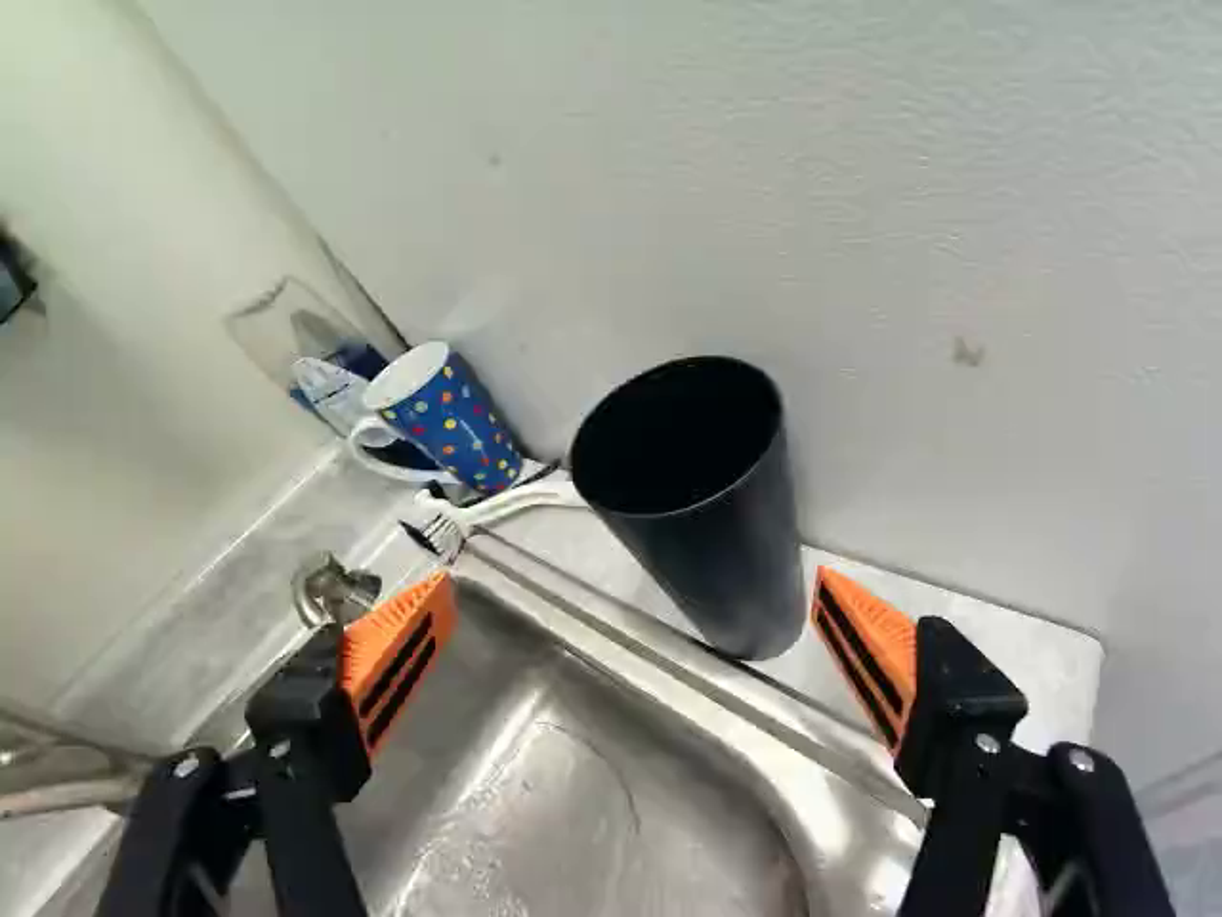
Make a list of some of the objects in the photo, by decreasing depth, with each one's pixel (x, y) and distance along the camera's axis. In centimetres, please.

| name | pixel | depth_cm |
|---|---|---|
| stainless steel sink | [518, 778] | 47.9 |
| white dish brush | [438, 526] | 41.1 |
| clear plastic bottle | [287, 323] | 38.7 |
| blue polka dot mug | [428, 396] | 37.9 |
| black cup | [686, 463] | 24.1 |

